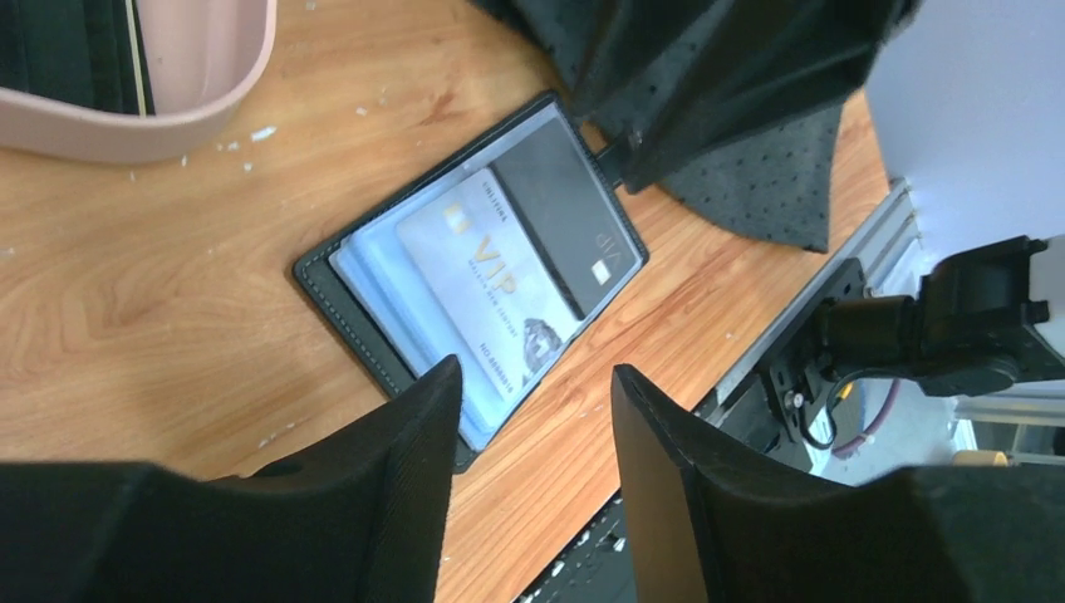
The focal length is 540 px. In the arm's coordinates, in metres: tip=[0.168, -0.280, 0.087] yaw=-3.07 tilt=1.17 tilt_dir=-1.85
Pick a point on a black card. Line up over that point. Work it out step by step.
Black card: pixel (564, 206)
Going straight down, the gripper lands at: (409, 380)
Gap right in the picture ≈ 0.069 m
Gap up in the picture ≈ 0.085 m
Picture right, in the arm's axes = (cos(yaw), sin(yaw)) = (cos(-3.07), sin(-3.07)) = (-0.997, -0.072)
Picture up, in the arm's axes = (-sin(yaw), cos(yaw)) = (0.072, -0.997)
Move = gap right × picture right + gap up × picture up = 0.069 × (-0.997, -0.072) + 0.085 × (0.072, -0.997) = (-0.063, -0.090) m
New position = tip + move = (0.168, -0.280) + (-0.063, -0.090) = (0.105, -0.370) m
Distance to move = √((-0.063)² + (-0.090)²) = 0.110 m
Lined up before moving (within 0.02 m)? 0.110 ≥ 0.02, so no
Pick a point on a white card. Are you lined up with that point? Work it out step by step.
White card: pixel (484, 283)
Going straight down, the gripper lands at: (409, 380)
Gap right in the picture ≈ 0.026 m
Gap up in the picture ≈ 0.041 m
Picture right, in the arm's axes = (cos(yaw), sin(yaw)) = (cos(-3.07), sin(-3.07)) = (-0.997, -0.072)
Picture up, in the arm's axes = (-sin(yaw), cos(yaw)) = (0.072, -0.997)
Move = gap right × picture right + gap up × picture up = 0.026 × (-0.997, -0.072) + 0.041 × (0.072, -0.997) = (-0.023, -0.043) m
New position = tip + move = (0.168, -0.280) + (-0.023, -0.043) = (0.145, -0.323) m
Distance to move = √((-0.023)² + (-0.043)²) = 0.049 m
Lined up (within 0.02 m)? 0.049 ≥ 0.02, so no
